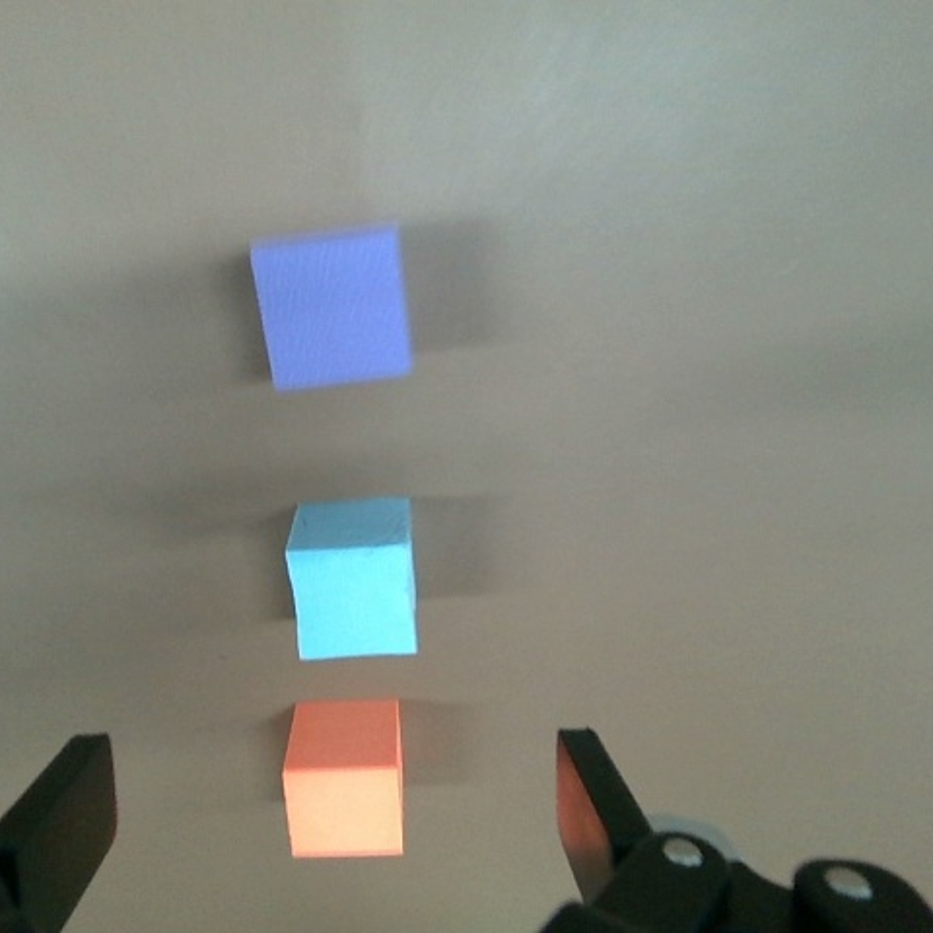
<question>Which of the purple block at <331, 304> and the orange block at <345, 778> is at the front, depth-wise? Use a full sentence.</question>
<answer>Of the purple block at <331, 304> and the orange block at <345, 778>, the one in front from the camera's view is the purple block.</answer>
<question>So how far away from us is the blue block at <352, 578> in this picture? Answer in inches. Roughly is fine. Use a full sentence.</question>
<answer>The blue block at <352, 578> is at a depth of 14 inches.</answer>
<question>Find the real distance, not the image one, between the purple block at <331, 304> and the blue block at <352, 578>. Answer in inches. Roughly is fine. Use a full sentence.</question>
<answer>The blue block at <352, 578> lies at a distance from the purple block at <331, 304> of about 5 inches.</answer>
